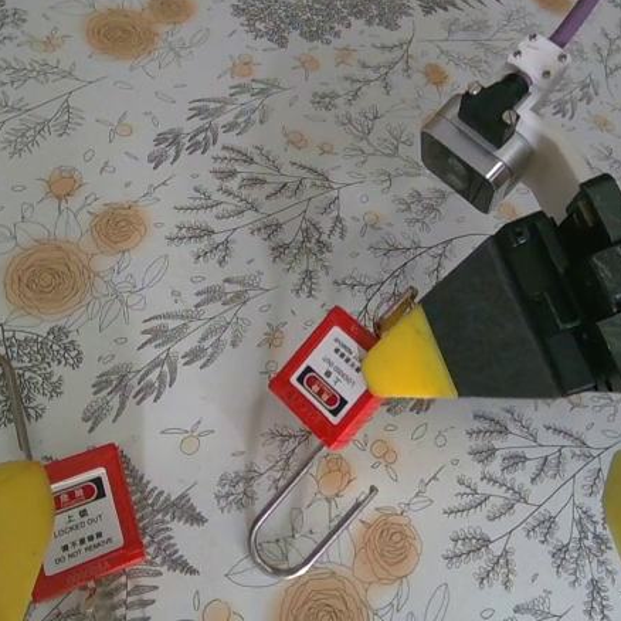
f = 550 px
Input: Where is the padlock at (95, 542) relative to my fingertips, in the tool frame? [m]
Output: Move the gripper 0.082 meters to the left, 0.100 meters down and 0.068 meters forward.
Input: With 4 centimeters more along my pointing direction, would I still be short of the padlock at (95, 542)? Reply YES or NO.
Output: YES
